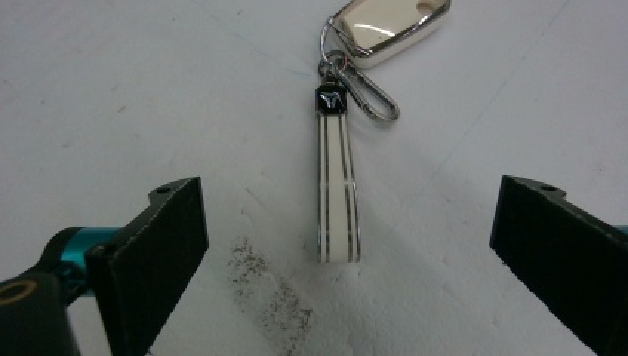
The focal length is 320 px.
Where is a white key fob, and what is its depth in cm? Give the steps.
Position in the image: (379, 25)
Edge pixels: (335, 34), (428, 34)
Span in pixels = 428 − 335 = 93 px
Physical span ≈ 5.4 cm
Depth = focal length × physical span / span in pixels = 320 × 5.4 / 93 = 18.6 cm
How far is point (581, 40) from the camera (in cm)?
18.5
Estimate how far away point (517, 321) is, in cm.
13.8
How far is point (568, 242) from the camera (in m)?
0.074
